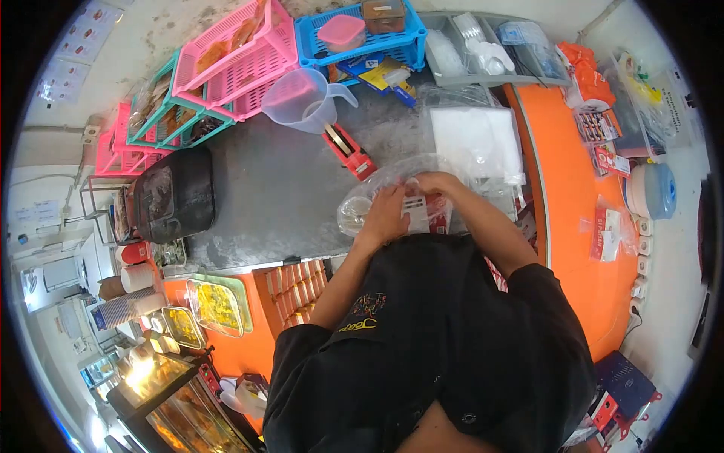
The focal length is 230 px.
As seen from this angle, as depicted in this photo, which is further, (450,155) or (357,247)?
(450,155)

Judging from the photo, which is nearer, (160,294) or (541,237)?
(541,237)

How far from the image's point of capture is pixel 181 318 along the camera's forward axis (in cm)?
85.7

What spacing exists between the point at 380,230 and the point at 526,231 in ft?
2.693

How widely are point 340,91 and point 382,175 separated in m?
0.227

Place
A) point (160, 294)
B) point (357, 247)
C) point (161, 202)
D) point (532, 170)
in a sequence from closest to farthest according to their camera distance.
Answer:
point (357, 247) → point (532, 170) → point (161, 202) → point (160, 294)

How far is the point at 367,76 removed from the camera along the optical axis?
1.679 feet

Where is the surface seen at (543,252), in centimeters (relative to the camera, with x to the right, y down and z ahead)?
(56.9, 6.2, 56.3)

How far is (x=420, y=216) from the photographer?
522mm

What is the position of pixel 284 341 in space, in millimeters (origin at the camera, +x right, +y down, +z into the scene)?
(-134, 189, 355)

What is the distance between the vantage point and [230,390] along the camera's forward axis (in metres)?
0.800

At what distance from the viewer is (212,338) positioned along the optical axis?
33.03 inches

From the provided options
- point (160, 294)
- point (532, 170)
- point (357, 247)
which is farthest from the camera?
point (160, 294)

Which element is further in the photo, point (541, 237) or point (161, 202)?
point (161, 202)

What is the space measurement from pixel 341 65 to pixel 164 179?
859mm

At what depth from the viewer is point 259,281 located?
753 millimetres

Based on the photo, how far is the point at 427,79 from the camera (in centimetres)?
54.2

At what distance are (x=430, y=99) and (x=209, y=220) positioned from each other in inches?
33.56

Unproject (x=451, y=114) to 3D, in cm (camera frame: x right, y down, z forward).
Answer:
(24.7, -32.8, 55.0)

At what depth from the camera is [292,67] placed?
1.484 ft

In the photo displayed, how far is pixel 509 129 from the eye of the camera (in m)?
0.504

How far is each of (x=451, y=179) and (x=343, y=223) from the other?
26.4cm

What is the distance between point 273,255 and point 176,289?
0.657 m
